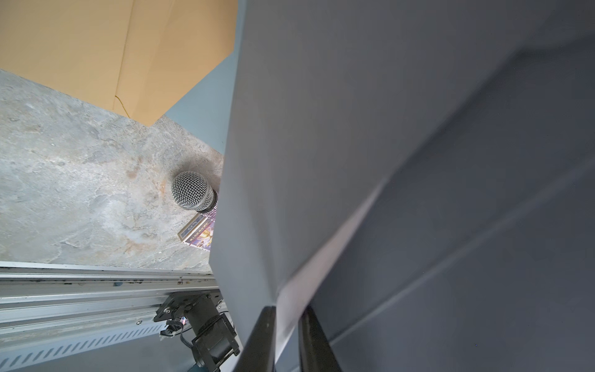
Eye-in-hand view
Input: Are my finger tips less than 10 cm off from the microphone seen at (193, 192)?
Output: Nope
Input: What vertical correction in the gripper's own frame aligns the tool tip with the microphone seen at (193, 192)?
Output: 3.2 cm down
